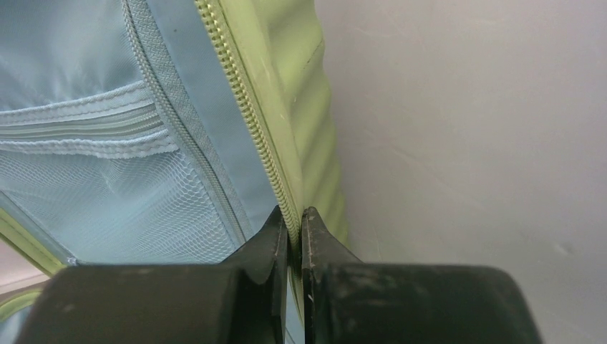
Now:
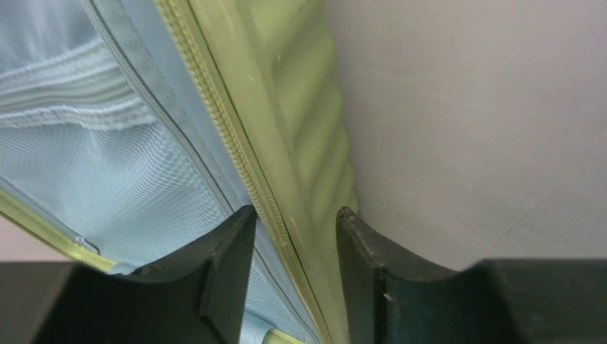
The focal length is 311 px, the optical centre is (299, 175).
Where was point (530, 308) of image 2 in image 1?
on the gripper
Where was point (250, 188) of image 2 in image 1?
moved
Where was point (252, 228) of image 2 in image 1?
moved
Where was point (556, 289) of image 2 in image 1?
on the gripper
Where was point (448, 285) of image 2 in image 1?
on the gripper
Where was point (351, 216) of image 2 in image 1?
on the gripper
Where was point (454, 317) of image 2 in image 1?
on the gripper
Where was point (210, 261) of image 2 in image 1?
on the gripper
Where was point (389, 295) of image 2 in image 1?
on the gripper
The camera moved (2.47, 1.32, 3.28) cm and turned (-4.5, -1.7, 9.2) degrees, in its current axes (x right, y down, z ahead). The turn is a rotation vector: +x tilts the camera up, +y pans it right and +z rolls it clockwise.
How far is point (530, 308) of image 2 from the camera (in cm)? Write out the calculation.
In image 1: it moves with the camera, so can't triangulate
Depth by eye: about 3.1 cm
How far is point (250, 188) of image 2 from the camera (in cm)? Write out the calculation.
In image 1: it moved, so can't triangulate
Depth by eye: about 10.9 cm
